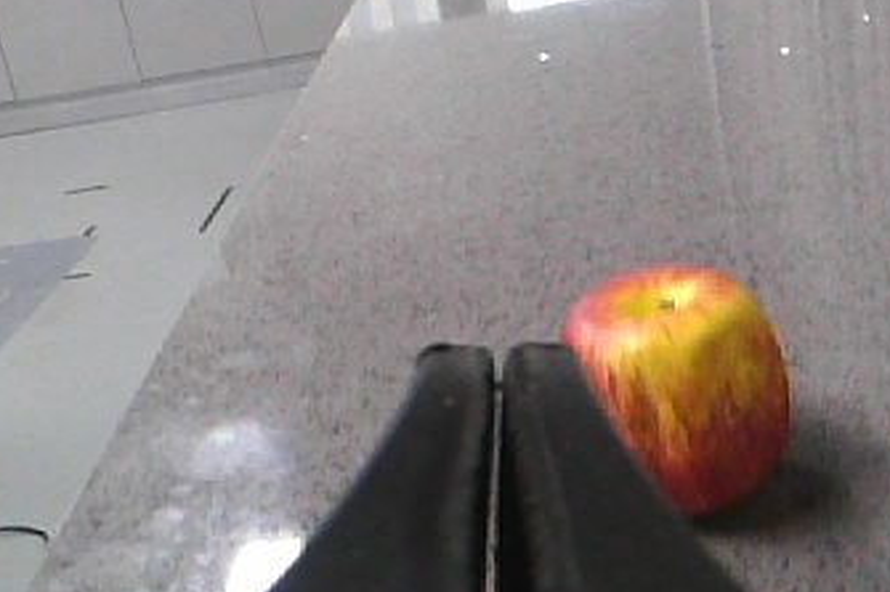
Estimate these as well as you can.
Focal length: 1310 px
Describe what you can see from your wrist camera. A red and yellow apple sits on a speckled grey countertop, just to the right of my black gripper fingers. The counter is shiny and reflects some light. Past its left edge, a pale floor with a few dark marks is visible.
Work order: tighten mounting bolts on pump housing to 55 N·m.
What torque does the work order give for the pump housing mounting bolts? The work order gives a torque of 55 N·m.
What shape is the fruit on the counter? Roundish, tapering toward the bottom.
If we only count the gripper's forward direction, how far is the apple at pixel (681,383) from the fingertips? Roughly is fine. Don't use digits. Twenty-three centimetres.
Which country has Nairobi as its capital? Kenya.
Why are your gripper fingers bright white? They aren't white; they're black.
